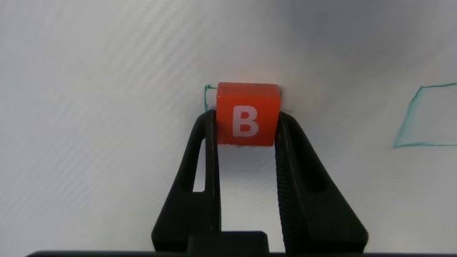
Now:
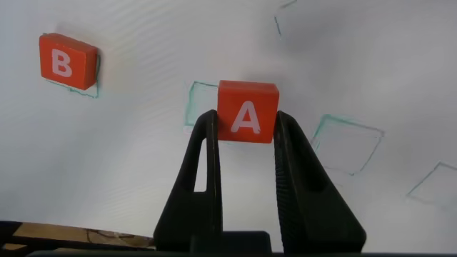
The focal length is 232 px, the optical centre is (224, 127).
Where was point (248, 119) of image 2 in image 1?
moved
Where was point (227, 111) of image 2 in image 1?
moved
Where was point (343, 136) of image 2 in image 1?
out of view
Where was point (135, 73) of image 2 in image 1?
[329, 101]
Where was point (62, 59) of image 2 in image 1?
[248, 115]
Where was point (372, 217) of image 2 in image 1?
out of view
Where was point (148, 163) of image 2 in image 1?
hidden
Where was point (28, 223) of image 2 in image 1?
out of view
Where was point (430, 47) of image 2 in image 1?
out of view
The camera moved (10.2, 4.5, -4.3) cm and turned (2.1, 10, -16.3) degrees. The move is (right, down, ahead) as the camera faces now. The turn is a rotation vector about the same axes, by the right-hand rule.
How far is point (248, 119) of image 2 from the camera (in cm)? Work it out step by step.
Same point in image 1: it moved, so can't triangulate
Depth by eye ≈ 12.2 cm
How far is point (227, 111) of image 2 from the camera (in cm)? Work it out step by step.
Same point in image 1: it moved, so can't triangulate
Depth by eye ≈ 12.1 cm
